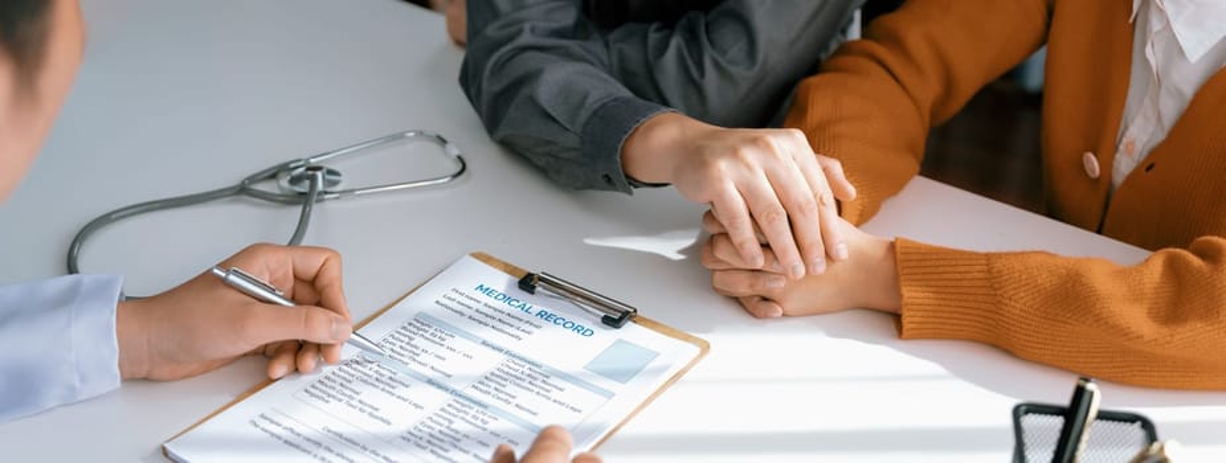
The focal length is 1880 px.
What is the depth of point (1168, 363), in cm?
147.2
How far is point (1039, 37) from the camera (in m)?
1.813
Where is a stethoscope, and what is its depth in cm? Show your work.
Pixel: (290, 189)
Endpoints: (68, 249), (461, 154)
Size in pixels = sqrt((461 - 68)^2 + (249 - 154)^2) = 404 px
True size: about 36.6 cm
Distance = focal length * true size / size in pixels = 1880 * 36.6 / 404 = 170.3 cm
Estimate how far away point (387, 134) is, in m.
1.811
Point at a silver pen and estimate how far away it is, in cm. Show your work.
Pixel: (280, 299)
Endpoints: (213, 266), (389, 357)
Size in pixels = sqrt((389 - 213)^2 + (357 - 266)^2) = 198 px
True size: about 15.6 cm
Distance = focal length * true size / size in pixels = 1880 * 15.6 / 198 = 148.1 cm
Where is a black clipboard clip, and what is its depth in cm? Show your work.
Pixel: (580, 298)
Endpoints: (523, 277), (633, 318)
Size in pixels = sqrt((633 - 523)^2 + (318 - 277)^2) = 117 px
True size: about 9.7 cm
Distance = focal length * true size / size in pixels = 1880 * 9.7 / 117 = 155.9 cm
